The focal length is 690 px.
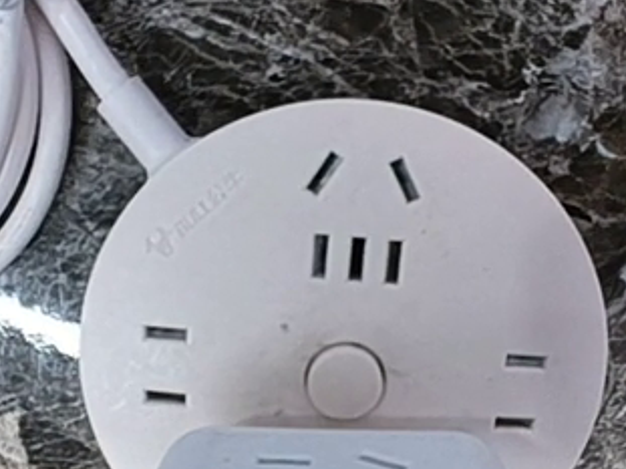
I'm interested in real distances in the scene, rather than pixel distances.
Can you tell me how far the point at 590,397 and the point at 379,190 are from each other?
0.06m

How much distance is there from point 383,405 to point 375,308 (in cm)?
1.9

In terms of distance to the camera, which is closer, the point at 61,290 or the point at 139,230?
the point at 139,230

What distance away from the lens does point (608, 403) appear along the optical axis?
0.502ft

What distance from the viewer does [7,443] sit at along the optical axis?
0.519 feet

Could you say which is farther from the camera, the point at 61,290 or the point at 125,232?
the point at 61,290

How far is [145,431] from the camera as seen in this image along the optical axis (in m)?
0.12

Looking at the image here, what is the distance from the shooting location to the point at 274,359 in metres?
0.12

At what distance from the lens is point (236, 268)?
119mm

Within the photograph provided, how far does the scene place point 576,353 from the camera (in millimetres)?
121

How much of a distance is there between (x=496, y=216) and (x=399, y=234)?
0.02 meters

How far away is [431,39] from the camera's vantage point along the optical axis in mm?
140

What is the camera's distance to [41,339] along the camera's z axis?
0.15 m

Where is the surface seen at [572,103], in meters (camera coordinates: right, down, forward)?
(0.056, -0.029, 0.141)

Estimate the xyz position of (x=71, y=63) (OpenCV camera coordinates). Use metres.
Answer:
(-0.052, -0.038, 0.141)

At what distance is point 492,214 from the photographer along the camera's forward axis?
0.12 meters

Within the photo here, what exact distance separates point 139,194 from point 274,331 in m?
0.03

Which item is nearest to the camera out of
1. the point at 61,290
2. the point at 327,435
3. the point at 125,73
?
the point at 327,435

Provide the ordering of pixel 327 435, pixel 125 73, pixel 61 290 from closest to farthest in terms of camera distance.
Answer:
pixel 327 435 → pixel 125 73 → pixel 61 290

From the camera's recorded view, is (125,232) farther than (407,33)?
No

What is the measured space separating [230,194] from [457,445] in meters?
0.06

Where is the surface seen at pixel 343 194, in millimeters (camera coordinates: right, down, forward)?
(5, -7, 117)

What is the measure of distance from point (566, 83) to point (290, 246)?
0.235 ft
